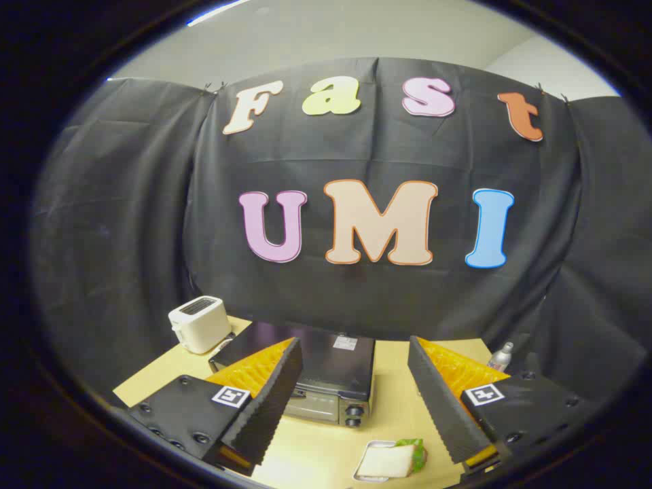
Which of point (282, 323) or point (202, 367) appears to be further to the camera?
point (282, 323)

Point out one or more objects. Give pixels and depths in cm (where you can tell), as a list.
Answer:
- black box-shaped toaster oven (314, 369): 36.9 cm
- white-bread lettuce sandwich (392, 458)

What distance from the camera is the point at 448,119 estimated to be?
1.819ft

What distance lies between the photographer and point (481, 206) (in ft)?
1.893

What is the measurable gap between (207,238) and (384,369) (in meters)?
0.910

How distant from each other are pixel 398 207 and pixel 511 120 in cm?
62.2

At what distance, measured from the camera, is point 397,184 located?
25.25 inches

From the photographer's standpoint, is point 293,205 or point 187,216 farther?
point 187,216

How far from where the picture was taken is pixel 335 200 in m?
0.700

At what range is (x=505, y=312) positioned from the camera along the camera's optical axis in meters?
0.599

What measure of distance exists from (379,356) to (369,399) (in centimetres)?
37.8

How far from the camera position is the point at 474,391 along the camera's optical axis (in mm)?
53

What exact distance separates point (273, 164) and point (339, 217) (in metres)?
0.347

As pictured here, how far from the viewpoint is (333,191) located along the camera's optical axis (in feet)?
2.287

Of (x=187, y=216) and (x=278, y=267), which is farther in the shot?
(x=187, y=216)

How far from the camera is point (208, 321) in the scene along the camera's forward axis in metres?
0.640

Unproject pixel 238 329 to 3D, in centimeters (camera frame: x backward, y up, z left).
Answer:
(-81.8, -39.6, 37.9)

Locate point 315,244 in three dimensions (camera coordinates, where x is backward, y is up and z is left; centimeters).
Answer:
(-75.6, 0.1, 3.6)
